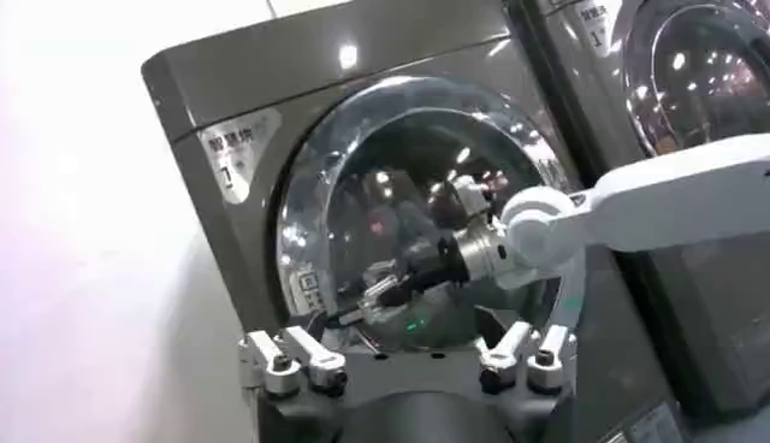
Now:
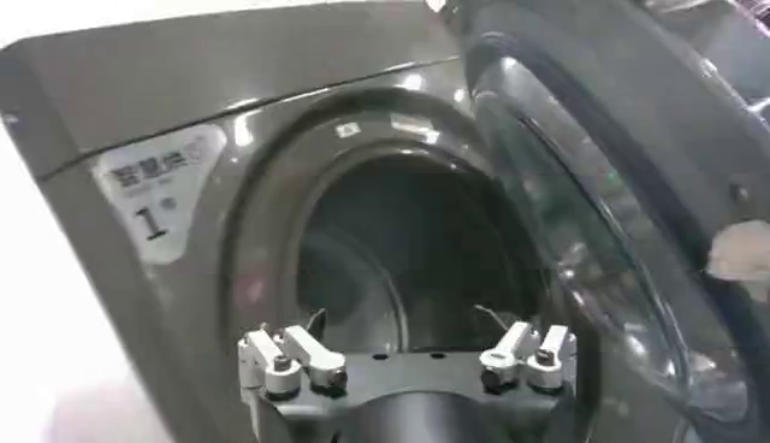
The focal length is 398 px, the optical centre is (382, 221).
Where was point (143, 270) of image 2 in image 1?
[223, 206]
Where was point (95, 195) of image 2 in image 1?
[199, 155]
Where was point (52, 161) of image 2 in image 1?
[178, 131]
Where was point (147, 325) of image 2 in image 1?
[224, 240]
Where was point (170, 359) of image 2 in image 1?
[235, 262]
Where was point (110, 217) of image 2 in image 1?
[206, 170]
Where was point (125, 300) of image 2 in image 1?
[213, 223]
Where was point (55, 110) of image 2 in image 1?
[180, 98]
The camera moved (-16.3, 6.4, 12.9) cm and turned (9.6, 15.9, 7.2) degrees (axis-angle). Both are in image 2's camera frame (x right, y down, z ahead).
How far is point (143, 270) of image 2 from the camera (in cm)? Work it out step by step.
In image 1: (223, 206)
Lens distortion: small
Without the rotation = (223, 206) rotated by (-9.6, -15.9, -7.2) degrees = (75, 308)
Disparity in x = 75 - 143 = -68 px
Pixels from centre = 75 - 382 = -307 px
Depth = (focal length * move right - pixels from centre * move ahead) / disparity = (398 * (-16.3) - (-307) * 12.9) / (-68) = (-6487.4 - (-3960.3)) / (-68) = -2527.1 / (-68) = 37.2 cm
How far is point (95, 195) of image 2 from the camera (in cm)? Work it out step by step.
In image 1: (199, 155)
Lens distortion: small
Without the rotation = (199, 155) rotated by (-9.6, -15.9, -7.2) degrees = (40, 252)
Disparity in y = 252 - 195 = 57 px
Pixels from centre = 252 - 221 = 31 px
Depth = (focal length * move down - pixels from centre * move ahead) / disparity = (398 * 6.4 - 31 * 12.9) / 57 = (2547.2 - 399.9) / 57 = 2147.3 / 57 = 37.7 cm
